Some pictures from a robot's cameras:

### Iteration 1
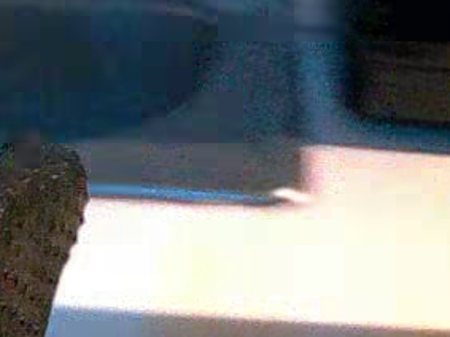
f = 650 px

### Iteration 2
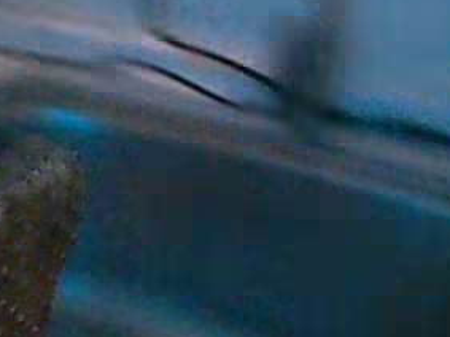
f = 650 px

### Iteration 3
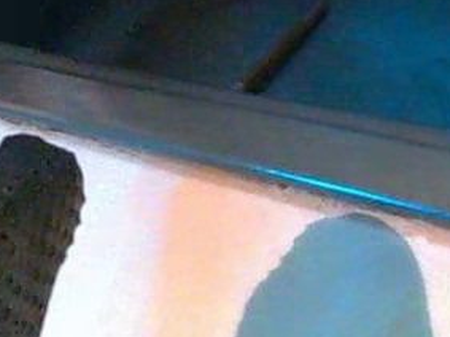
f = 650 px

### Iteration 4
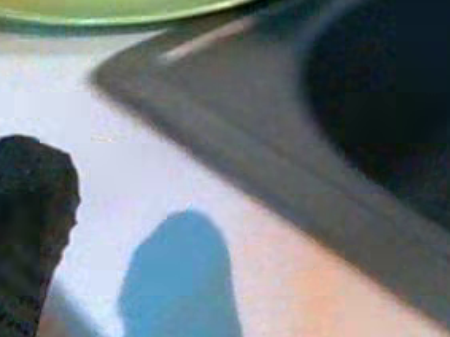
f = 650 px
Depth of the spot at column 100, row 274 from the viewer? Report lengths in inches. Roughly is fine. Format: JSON {"answer_in": 8}
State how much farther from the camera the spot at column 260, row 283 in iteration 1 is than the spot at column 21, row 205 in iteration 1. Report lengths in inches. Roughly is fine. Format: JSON {"answer_in": 6}
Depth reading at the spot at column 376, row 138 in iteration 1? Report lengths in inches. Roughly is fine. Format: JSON {"answer_in": 13}
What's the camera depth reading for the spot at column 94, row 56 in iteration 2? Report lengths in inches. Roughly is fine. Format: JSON {"answer_in": 23}
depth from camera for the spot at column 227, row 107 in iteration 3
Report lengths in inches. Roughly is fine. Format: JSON {"answer_in": 6}
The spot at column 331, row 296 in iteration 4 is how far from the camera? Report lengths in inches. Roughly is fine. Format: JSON {"answer_in": 7}
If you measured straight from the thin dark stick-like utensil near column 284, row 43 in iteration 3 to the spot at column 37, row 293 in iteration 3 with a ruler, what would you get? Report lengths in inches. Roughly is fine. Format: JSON {"answer_in": 15}
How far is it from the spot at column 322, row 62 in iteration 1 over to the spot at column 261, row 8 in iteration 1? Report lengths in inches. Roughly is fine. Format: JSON {"answer_in": 6}
